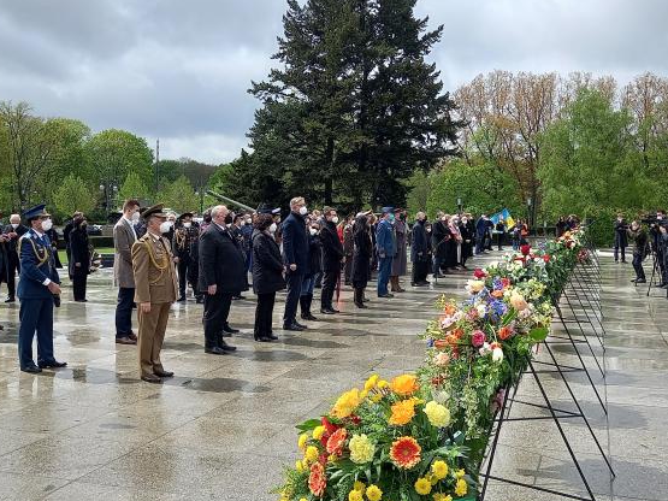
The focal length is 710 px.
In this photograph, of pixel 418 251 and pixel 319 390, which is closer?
pixel 319 390

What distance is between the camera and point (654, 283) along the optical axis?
20986 mm

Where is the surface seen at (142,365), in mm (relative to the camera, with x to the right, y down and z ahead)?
(-2147, 1290, 8003)

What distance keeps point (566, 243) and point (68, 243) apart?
1088 centimetres

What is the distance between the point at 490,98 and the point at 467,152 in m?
5.06

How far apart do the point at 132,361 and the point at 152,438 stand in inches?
134

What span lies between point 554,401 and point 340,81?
34209 mm

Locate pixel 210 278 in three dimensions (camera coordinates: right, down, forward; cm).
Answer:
(-165, 38, 946)

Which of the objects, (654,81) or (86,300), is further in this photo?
(654,81)

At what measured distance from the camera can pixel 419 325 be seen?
12.4 m

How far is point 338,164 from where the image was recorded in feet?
135

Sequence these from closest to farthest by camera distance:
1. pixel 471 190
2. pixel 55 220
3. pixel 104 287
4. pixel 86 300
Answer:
pixel 86 300 → pixel 104 287 → pixel 471 190 → pixel 55 220

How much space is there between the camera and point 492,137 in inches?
2375

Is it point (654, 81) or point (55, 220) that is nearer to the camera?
point (654, 81)

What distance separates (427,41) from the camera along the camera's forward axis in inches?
1697

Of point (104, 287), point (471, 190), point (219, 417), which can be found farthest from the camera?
point (471, 190)

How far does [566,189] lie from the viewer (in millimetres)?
52108

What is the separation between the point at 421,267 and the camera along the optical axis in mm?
20440

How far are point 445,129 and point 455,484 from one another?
1589 inches

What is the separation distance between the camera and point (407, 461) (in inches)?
102

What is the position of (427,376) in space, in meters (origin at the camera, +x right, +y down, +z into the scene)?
(0.48, 0.65, 3.65)

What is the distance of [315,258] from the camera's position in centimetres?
1436

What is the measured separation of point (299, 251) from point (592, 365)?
5.13 meters
